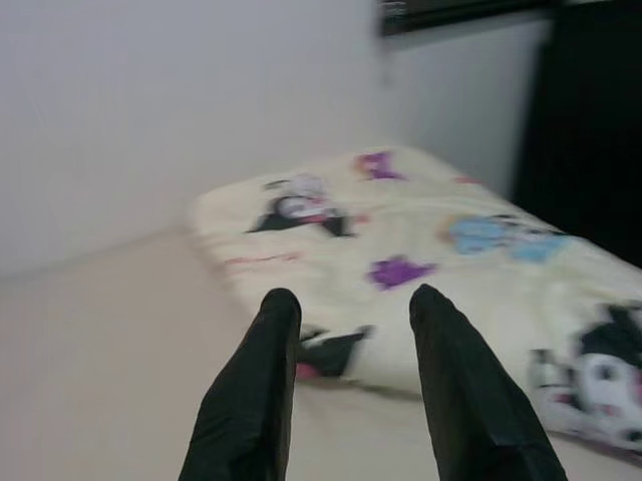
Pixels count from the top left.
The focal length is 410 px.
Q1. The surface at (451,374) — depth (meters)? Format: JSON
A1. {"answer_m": 0.076}

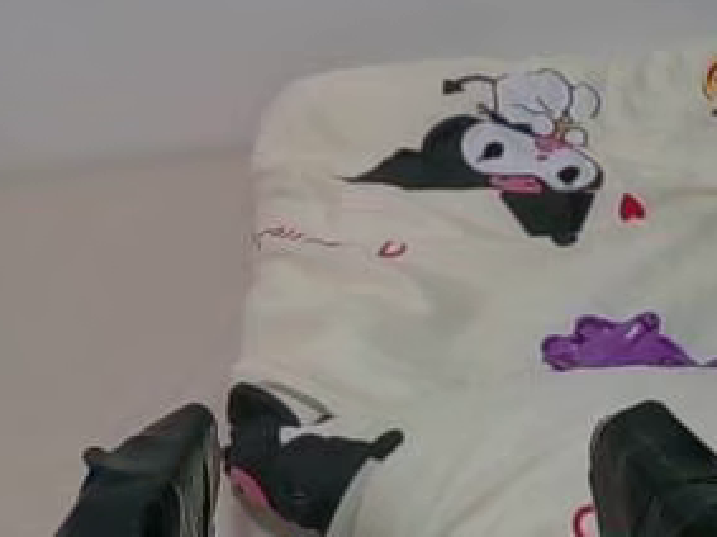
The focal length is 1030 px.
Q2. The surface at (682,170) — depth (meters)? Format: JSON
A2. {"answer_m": 0.820}

